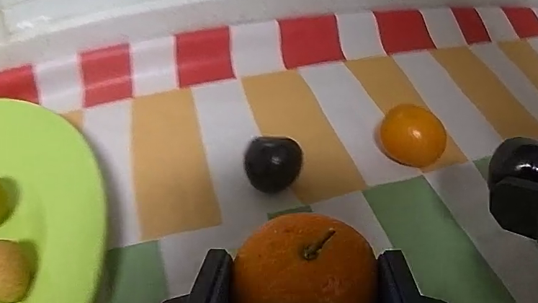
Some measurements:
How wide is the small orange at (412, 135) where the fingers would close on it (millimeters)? 38 mm
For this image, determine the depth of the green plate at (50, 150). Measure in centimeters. 20.1 cm
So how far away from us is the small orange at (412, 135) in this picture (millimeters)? 216 mm
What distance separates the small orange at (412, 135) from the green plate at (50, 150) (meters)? 0.184 m
